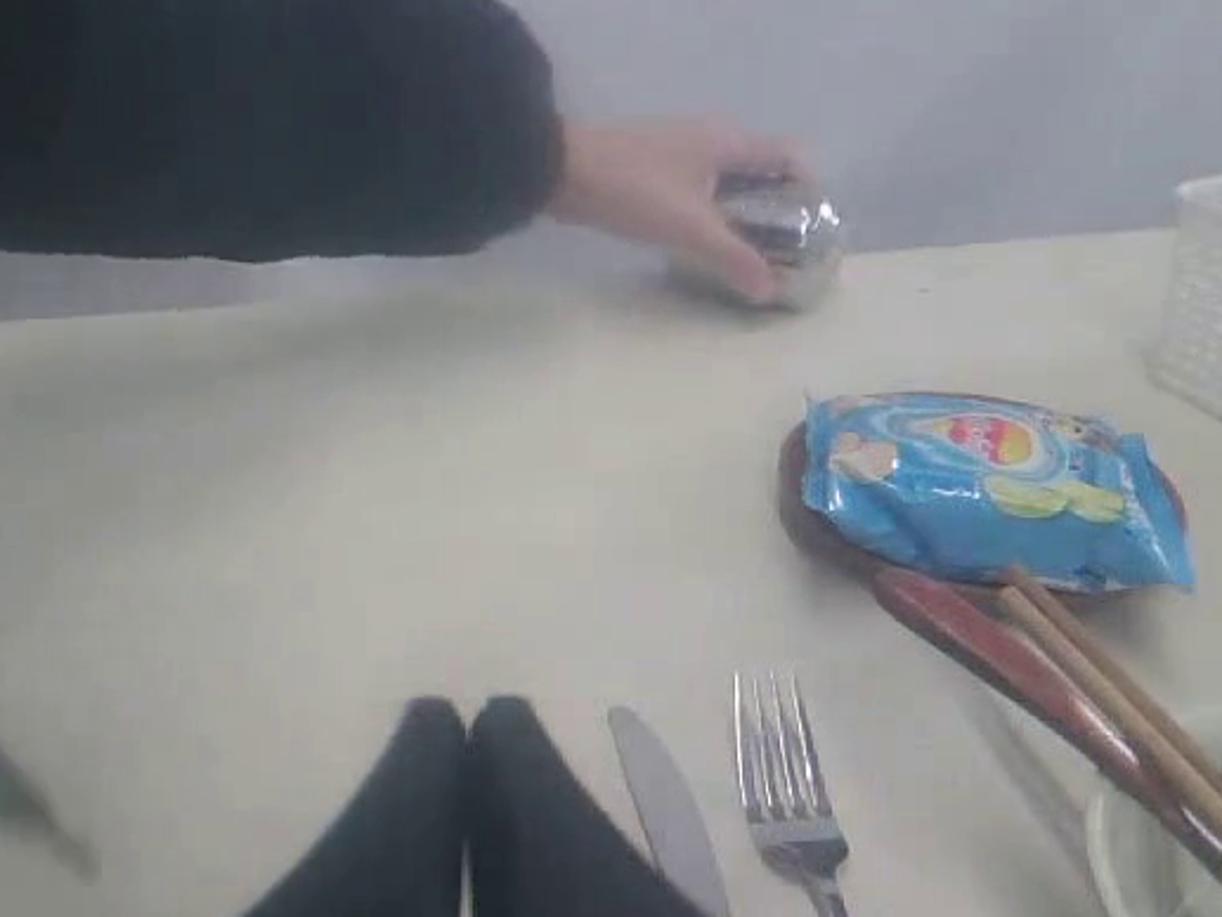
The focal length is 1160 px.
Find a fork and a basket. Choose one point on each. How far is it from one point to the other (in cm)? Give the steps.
Fork: at (781, 788), depth ≈ 35.2 cm
Basket: at (1192, 362), depth ≈ 55.2 cm
Gap in the image plane ≈ 28.7 cm
Depth gap = 55.2 − 35.2 = 20.0 cm
Straight-line distance = √(gap in the image plane² + depth gap²) = √(28.7² + 20.0²) = 35.0 cm
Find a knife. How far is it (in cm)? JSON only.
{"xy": [681, 852], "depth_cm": 33.6}
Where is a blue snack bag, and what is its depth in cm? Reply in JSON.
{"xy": [960, 488], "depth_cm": 38.8}
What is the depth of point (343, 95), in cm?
42.7
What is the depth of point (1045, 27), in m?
0.790
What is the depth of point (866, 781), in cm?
35.9
